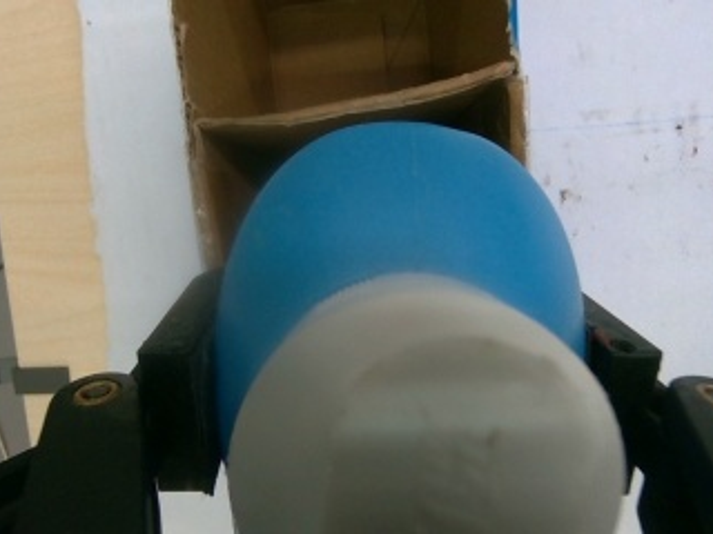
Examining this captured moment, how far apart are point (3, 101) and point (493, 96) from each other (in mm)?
348

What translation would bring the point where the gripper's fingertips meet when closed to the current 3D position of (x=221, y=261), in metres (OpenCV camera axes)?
(-0.047, -0.009, 0.041)

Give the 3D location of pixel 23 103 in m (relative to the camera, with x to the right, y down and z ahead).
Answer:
(-0.236, -0.116, 0.326)

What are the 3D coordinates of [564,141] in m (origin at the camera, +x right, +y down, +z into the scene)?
(0.126, -0.077, 0.301)

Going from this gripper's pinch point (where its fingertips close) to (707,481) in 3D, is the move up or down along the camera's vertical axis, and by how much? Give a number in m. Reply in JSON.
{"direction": "down", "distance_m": 0.017}

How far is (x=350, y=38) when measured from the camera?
0.959 ft

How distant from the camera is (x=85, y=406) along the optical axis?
0.063 metres

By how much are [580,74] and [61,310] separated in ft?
1.265

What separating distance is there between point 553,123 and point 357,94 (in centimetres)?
12.1

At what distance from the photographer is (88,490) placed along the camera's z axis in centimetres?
5.1

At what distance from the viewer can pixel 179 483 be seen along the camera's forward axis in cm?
7.3

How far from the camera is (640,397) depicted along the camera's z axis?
77 millimetres

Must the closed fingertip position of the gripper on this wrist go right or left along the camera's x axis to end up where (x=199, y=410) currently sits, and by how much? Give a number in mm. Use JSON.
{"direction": "left", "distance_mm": 26}

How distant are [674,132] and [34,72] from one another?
0.419 m

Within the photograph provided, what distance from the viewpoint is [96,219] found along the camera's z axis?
1.053ft

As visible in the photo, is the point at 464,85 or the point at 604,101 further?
the point at 604,101

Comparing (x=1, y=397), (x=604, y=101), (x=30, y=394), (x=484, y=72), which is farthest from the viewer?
(x=1, y=397)

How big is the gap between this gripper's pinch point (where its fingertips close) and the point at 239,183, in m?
0.093

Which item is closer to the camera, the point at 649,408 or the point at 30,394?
the point at 649,408

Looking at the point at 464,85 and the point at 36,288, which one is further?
the point at 36,288

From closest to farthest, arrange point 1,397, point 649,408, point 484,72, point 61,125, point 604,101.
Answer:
point 649,408 → point 484,72 → point 604,101 → point 61,125 → point 1,397

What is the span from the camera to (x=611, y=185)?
30.4 centimetres

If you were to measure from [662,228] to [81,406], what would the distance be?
33.3 cm

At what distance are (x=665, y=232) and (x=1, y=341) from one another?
1231 mm

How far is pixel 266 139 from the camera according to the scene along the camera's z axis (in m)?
0.161

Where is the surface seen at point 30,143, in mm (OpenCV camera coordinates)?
(-233, -88, 329)

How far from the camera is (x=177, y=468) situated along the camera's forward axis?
0.237ft
